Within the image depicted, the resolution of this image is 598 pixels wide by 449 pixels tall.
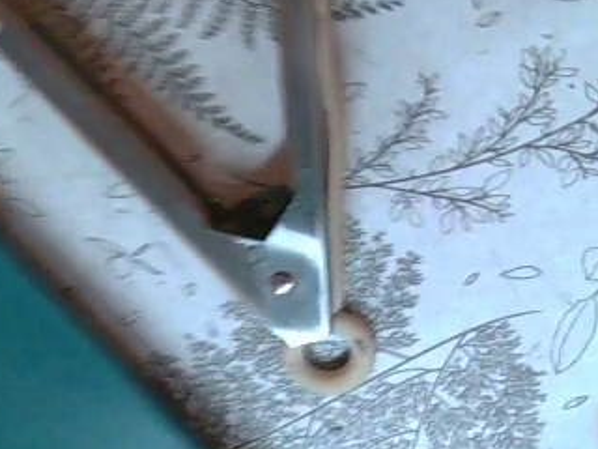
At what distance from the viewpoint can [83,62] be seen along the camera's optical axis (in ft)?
0.565

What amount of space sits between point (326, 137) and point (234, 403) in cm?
8.0

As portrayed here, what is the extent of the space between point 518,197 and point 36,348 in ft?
0.422

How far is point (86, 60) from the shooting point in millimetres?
172

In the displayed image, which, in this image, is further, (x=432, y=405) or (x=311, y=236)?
(x=432, y=405)

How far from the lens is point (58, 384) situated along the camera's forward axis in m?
0.193

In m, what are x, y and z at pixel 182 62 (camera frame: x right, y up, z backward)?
(-0.028, 0.038, -0.170)

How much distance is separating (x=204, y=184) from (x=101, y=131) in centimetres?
2.9

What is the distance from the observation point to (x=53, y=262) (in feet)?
0.619

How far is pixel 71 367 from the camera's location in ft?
0.628

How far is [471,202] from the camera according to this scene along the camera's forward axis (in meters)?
0.174

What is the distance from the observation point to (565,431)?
0.189 meters

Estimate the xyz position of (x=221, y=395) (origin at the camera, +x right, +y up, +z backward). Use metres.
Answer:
(-0.021, -0.047, -0.196)

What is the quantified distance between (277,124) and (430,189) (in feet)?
0.127

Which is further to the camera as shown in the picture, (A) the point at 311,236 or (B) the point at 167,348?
(B) the point at 167,348

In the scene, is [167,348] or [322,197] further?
[167,348]

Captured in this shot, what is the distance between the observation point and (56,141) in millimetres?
179

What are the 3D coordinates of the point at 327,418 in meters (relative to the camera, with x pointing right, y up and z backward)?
(0.007, -0.052, -0.195)

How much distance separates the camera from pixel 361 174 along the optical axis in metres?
0.174

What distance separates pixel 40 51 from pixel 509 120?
105mm

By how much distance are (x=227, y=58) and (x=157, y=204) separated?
0.037 m
